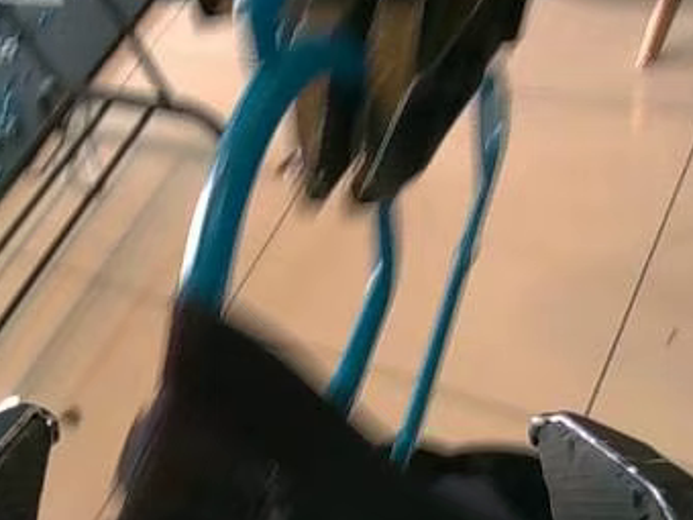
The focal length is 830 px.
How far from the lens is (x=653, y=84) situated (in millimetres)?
1331

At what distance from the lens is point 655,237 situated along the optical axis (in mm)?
1156

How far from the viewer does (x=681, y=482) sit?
90mm

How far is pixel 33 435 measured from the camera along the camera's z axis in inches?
3.58

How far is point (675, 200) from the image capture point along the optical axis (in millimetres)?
1188

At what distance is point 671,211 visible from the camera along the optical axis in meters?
1.179

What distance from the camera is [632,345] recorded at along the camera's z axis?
1.064 m

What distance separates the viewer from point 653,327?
107.5cm

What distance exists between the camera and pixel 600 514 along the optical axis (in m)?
0.096
